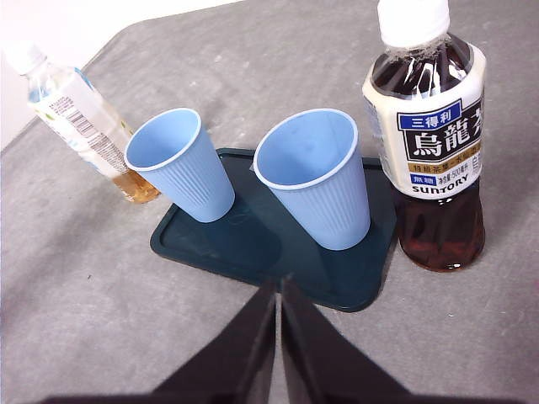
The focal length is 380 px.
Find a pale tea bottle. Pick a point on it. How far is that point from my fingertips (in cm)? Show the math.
Where the fingertips would meet: pixel (279, 291), depth ≈ 12.3 cm
Pale tea bottle: pixel (82, 126), depth ≈ 37.9 cm
Ahead = object depth - fingertip depth = 37.9 - 12.3 = 25.6 cm
Right of the fingertips ≈ -19.3 cm
Down from the fingertips ≈ -10.3 cm
Total distance = √(ahead² + right² + down²) = √(25.6² + (-19.3)² + (-10.3)²) = 33.7 cm
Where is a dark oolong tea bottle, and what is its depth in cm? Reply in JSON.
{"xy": [431, 135], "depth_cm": 19.1}
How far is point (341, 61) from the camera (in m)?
0.50
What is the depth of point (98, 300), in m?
0.40
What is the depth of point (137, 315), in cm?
37.3
